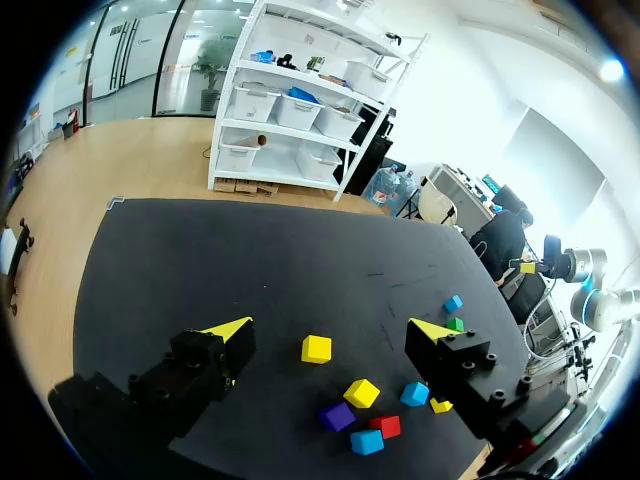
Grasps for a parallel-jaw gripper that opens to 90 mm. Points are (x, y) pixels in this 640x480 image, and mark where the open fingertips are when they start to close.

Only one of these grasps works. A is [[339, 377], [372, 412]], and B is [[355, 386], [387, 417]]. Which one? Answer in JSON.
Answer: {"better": "A", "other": "finger_hits_object"}

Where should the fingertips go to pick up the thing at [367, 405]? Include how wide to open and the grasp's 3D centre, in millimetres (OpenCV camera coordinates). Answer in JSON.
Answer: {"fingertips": [[353, 375], [361, 413]], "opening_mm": 60, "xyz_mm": [38, 203, 230]}

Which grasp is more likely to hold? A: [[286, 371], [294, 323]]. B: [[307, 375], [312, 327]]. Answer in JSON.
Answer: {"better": "B", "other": "misses"}

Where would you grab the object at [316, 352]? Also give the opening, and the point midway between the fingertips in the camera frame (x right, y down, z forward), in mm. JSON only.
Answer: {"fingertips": [[294, 348], [331, 353]], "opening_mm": 53, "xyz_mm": [-21, 142, 254]}

